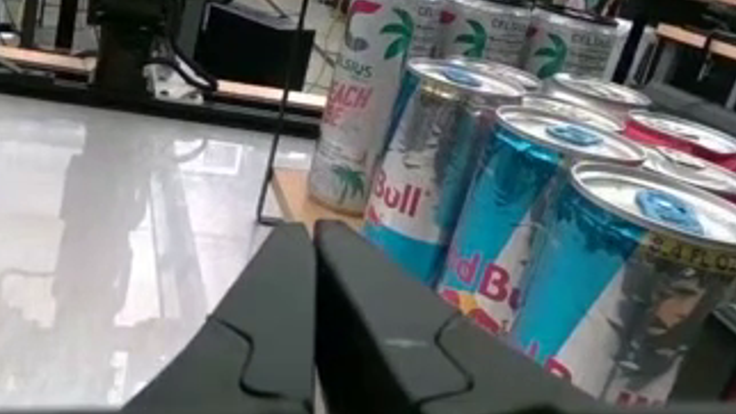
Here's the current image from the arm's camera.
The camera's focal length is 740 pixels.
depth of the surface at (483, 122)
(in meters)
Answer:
Maybe 0.319 meters.
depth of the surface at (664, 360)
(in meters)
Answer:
Maybe 0.215 meters.
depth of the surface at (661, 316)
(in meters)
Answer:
Maybe 0.211 meters.
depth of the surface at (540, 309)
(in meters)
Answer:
Maybe 0.239 meters.
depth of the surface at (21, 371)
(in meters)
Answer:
Maybe 0.345 meters.
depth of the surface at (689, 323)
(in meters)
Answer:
Maybe 0.211 meters.
